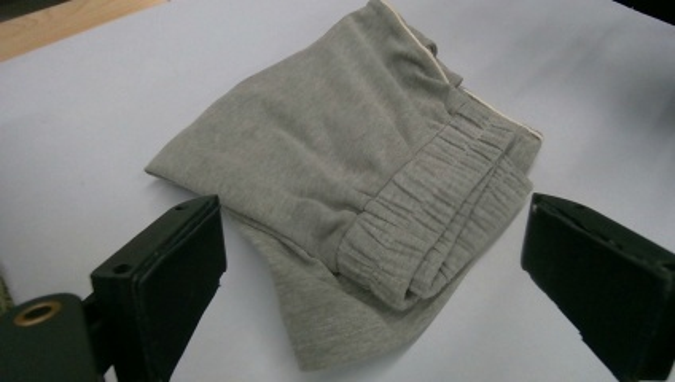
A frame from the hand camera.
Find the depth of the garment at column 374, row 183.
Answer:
21.0 centimetres
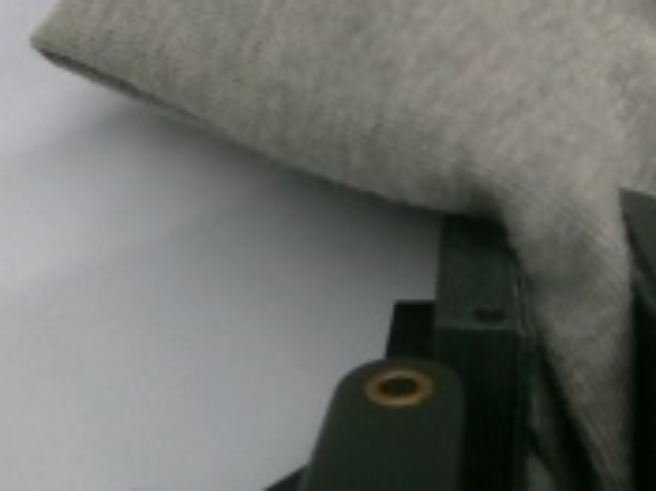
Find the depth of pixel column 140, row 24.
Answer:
9.2 centimetres
